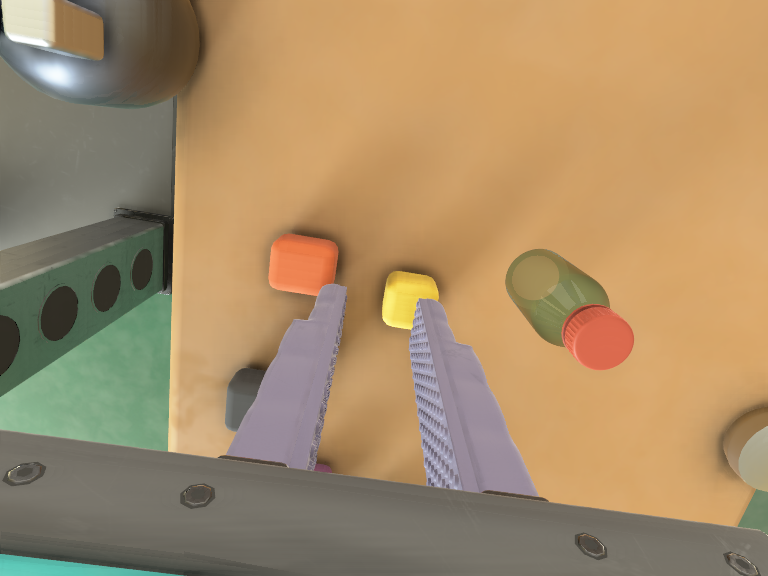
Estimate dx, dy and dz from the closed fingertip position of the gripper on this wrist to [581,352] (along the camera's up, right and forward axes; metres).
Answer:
(-0.012, 0.080, -0.025)

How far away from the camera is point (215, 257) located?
26.5 centimetres

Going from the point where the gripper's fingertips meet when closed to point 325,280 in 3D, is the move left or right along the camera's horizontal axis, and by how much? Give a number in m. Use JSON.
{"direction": "left", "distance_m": 0.028}

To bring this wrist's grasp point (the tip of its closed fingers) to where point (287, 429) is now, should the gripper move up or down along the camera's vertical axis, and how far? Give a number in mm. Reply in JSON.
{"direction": "down", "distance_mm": 18}

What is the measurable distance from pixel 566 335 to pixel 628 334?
22 millimetres

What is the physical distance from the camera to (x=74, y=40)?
0.154 m

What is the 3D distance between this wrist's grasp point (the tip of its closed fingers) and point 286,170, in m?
0.101

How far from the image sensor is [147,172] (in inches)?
30.29

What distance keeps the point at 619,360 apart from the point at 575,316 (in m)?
0.024

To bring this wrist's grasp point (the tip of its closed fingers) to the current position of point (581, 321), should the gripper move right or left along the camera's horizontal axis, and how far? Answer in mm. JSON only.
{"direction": "right", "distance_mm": 80}

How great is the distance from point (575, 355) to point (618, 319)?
0.021m

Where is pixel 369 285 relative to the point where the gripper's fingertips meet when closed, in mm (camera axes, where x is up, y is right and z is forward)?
(14, -6, 62)

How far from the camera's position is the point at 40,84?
186 millimetres

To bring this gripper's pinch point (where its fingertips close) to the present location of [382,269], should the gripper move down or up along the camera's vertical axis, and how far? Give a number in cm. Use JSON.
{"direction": "up", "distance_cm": 2.3}

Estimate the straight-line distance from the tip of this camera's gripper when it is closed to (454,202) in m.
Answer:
0.086

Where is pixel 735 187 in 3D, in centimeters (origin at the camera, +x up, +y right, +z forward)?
(5.4, 18.9, 25.0)

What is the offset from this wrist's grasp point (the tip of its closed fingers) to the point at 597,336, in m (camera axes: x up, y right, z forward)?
(-0.006, 0.085, -0.028)

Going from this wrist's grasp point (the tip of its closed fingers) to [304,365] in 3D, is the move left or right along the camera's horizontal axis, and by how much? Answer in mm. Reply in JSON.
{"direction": "left", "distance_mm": 20}

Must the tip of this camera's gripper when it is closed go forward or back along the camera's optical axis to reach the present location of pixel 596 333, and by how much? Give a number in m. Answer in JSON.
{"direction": "back", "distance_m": 0.028}

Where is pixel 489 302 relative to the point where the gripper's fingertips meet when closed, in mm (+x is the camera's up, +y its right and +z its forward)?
(4, 64, 64)
